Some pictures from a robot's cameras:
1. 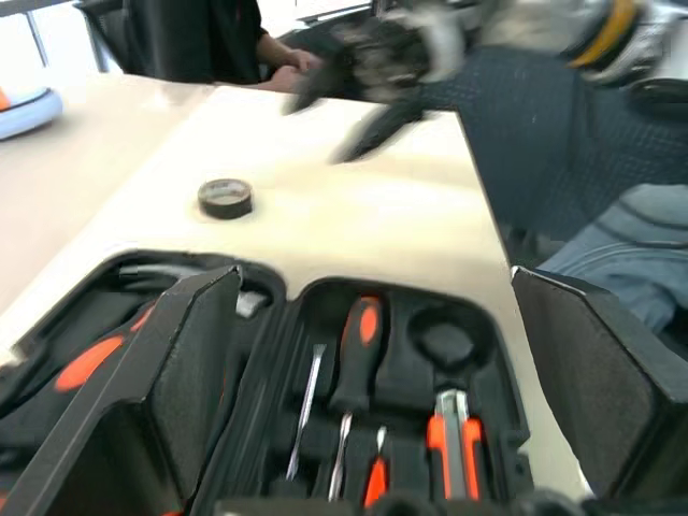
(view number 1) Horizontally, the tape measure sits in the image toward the left.
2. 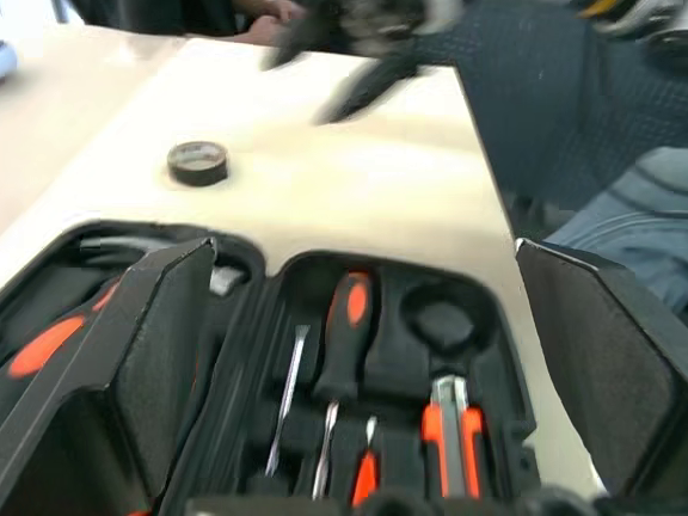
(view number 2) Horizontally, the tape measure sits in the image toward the left.
